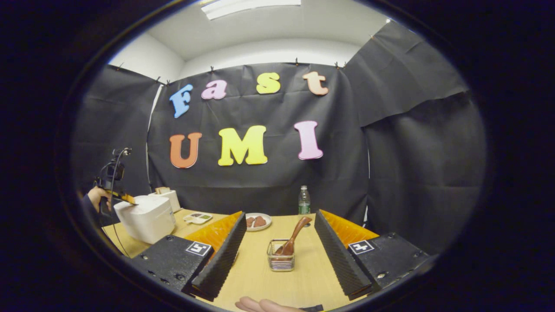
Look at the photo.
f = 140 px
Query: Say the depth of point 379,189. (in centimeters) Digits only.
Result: 74.7
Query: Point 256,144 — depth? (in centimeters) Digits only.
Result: 94.1
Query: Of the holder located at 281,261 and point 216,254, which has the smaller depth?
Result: point 216,254
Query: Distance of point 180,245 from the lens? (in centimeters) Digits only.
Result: 5.9
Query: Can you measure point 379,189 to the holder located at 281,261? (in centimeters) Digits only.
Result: 83.3
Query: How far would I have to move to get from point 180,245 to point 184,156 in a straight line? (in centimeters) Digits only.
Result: 106.1
